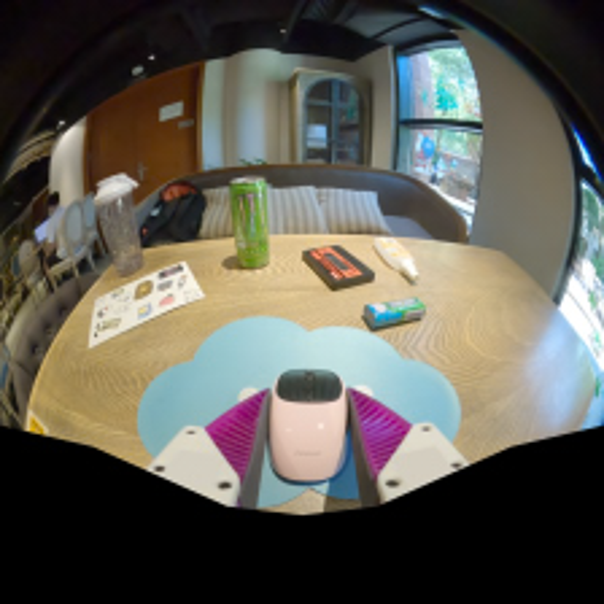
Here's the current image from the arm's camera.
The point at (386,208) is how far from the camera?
about 1.30 m
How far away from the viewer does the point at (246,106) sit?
about 1.90 m
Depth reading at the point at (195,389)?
about 0.20 m
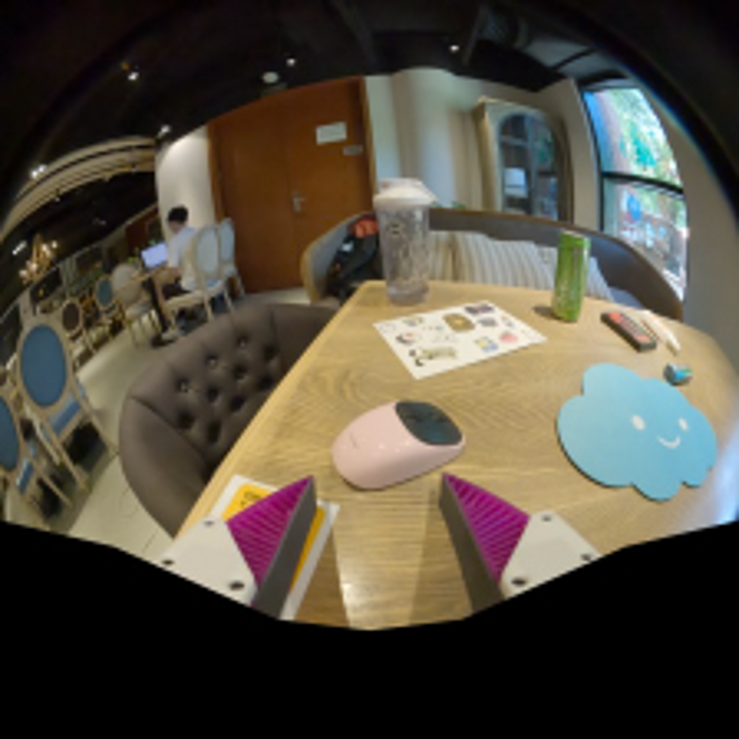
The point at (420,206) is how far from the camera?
about 0.39 m
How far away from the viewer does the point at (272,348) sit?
about 0.72 m
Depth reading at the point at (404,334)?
about 0.40 m
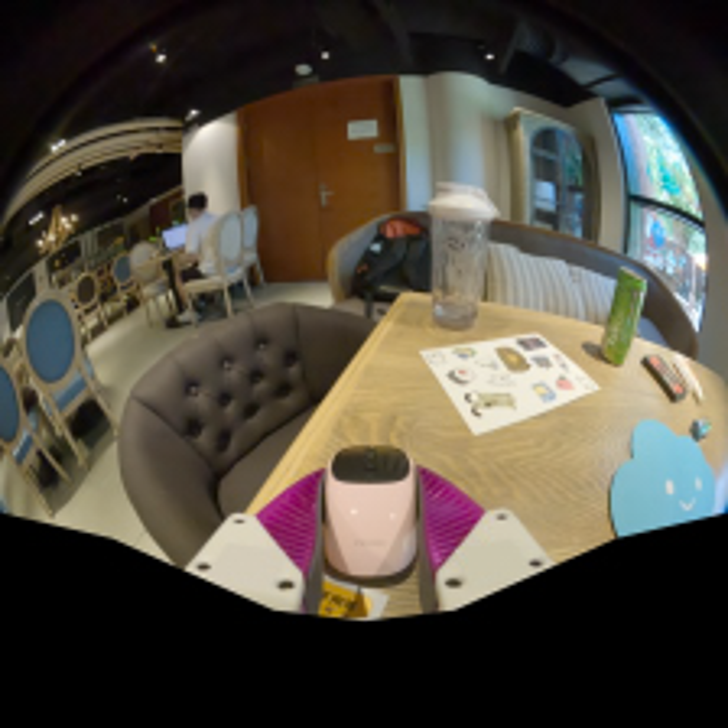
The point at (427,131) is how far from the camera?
about 2.00 m
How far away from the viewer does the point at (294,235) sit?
about 2.90 m
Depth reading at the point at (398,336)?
about 0.41 m
